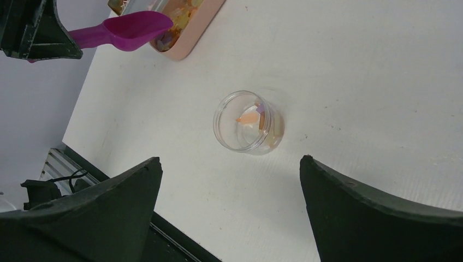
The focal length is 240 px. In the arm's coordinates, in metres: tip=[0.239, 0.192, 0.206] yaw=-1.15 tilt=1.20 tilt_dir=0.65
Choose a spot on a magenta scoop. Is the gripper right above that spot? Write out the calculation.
Magenta scoop: pixel (126, 31)
Where the gripper would land: (306, 177)
Offset right in the image ≈ -0.237 m
Offset up in the image ≈ 0.236 m
Image right, in the arm's axes = (cos(yaw), sin(yaw)) = (cos(-1.15), sin(-1.15)) = (0.408, -0.913)
Image up, in the arm's axes = (-sin(yaw), cos(yaw)) = (0.913, 0.408)
Move = offset right × image right + offset up × image up = -0.237 × (0.408, -0.913) + 0.236 × (0.913, 0.408) = (0.119, 0.313) m
Target = tip + move = (0.239, 0.192) + (0.119, 0.313) = (0.358, 0.505) m
Length of the move = √(0.119² + 0.313²) = 0.335 m
Lined up (within 0.02 m)? 0.335 ≥ 0.02, so no
